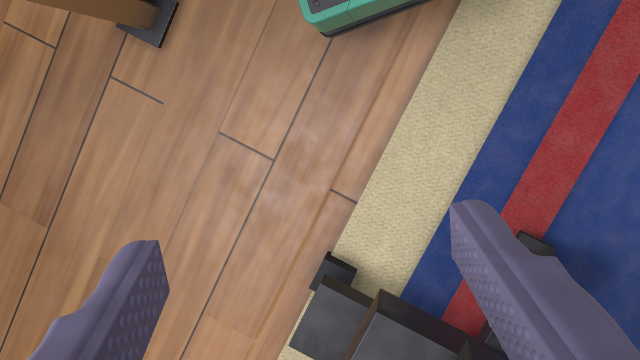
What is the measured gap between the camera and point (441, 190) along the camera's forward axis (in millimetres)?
1143

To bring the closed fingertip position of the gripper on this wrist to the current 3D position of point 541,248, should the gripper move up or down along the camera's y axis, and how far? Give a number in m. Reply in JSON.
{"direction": "down", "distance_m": 0.107}

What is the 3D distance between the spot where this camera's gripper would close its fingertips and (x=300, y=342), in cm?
96.7

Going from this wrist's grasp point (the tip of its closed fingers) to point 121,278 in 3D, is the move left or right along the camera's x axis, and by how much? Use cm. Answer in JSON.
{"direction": "left", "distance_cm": 4.4}

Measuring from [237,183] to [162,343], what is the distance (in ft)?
1.322

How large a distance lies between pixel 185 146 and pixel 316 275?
0.381 meters

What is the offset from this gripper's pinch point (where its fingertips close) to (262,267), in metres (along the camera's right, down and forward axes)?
(-0.117, 0.165, 1.074)

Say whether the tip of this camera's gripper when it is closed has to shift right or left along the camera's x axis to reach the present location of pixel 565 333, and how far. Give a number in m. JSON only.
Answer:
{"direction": "right", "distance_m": 0.046}

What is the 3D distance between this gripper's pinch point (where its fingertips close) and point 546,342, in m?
0.079

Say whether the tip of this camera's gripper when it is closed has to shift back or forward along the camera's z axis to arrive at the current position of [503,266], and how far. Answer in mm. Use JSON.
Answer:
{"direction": "back", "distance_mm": 40}

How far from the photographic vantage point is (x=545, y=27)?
42.24 inches

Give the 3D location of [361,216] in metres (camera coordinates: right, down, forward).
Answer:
(0.083, 0.073, 1.175)

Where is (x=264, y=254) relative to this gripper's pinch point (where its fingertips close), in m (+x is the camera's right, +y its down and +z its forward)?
(-0.113, 0.137, 1.069)

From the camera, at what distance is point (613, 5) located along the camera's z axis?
1.041m

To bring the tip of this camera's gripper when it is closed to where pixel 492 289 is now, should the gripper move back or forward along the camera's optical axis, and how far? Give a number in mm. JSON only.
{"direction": "back", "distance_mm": 39}

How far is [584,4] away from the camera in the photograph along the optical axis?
41.27 inches

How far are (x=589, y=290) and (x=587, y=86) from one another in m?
0.383

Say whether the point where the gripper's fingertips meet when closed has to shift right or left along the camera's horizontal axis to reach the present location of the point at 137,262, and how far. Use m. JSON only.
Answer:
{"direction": "left", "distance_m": 0.043}

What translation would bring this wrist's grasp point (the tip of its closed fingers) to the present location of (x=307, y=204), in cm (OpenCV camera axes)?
(-2.2, 3.1, 104.0)

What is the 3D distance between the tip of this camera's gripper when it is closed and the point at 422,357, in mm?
510
